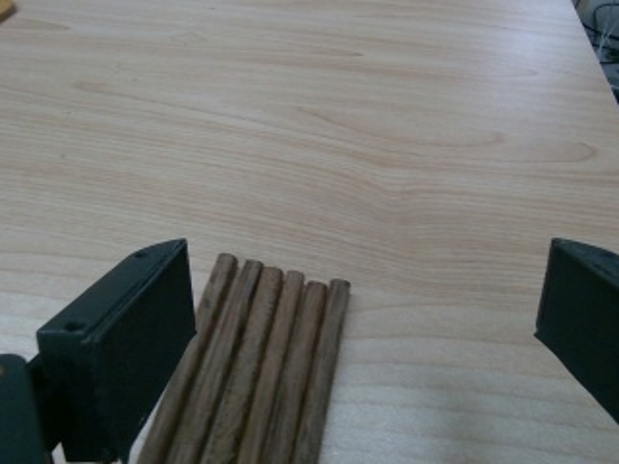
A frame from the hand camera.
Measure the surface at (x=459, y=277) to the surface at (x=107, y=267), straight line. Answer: It's about 12.4 centimetres.
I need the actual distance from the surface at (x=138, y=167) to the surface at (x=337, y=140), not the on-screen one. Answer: 8.7 centimetres or so.
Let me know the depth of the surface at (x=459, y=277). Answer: Maybe 14.7 centimetres.
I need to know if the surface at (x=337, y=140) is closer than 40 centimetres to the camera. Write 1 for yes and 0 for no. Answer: 1
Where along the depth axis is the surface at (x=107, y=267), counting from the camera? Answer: It's about 15.1 centimetres away.
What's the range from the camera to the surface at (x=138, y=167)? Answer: The surface at (x=138, y=167) sits about 18.2 centimetres away.
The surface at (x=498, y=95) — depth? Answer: I'd estimate 21.3 centimetres.
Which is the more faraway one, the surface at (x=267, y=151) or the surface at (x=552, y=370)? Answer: Looks like the surface at (x=267, y=151).
